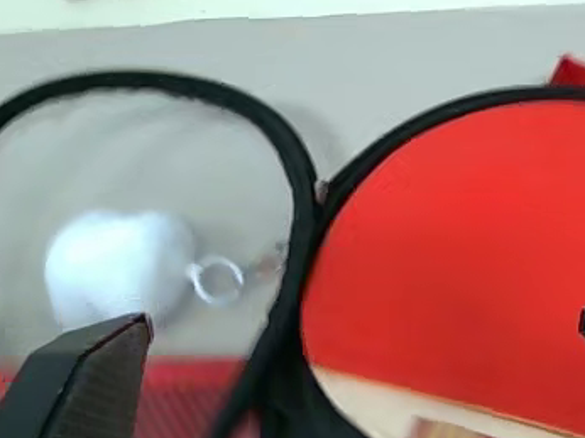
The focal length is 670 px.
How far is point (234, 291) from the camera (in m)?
0.275
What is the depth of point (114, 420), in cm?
8.8
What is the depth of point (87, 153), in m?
0.362
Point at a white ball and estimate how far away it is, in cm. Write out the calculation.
Location: (117, 264)
Edges: (44, 270), (186, 270)
Span in pixels = 186 − 44 = 142 px
Actual span ≈ 5.6 cm
Depth = focal length × actual span / span in pixels = 670 × 5.6 / 142 = 26.4 cm
